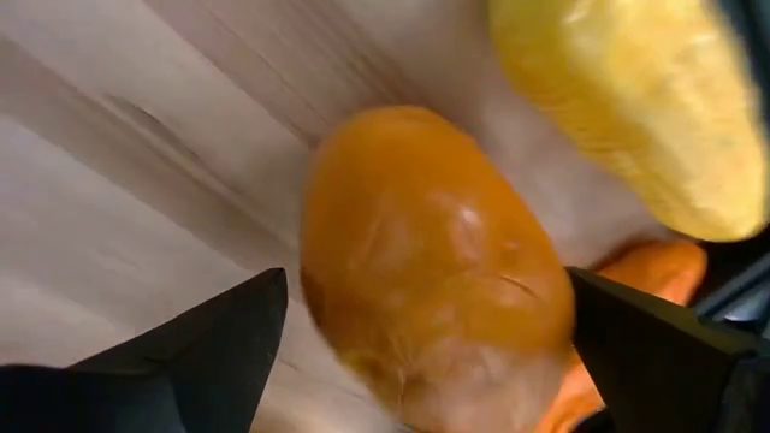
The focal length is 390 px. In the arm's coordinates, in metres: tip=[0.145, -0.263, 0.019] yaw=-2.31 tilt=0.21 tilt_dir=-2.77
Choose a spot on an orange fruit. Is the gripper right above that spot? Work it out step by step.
Orange fruit: pixel (434, 271)
Spot straight below the gripper: (431, 284)
Offset right in the picture ≈ -0.005 m
Offset up in the picture ≈ 0.019 m
Picture right, in the arm's axes = (cos(yaw), sin(yaw)) = (cos(-2.31), sin(-2.31)) = (-0.674, -0.739)
Picture up, in the arm's axes = (-sin(yaw), cos(yaw)) = (0.739, -0.674)
Move = offset right × picture right + offset up × picture up = -0.005 × (-0.674, -0.739) + 0.019 × (0.739, -0.674) = (0.017, -0.009) m
Target = tip + move = (0.145, -0.263) + (0.017, -0.009) = (0.162, -0.272) m
Distance to move = √(0.017² + (-0.009)²) = 0.019 m
Lined up (within 0.02 m)? 0.019 < 0.02, so yes
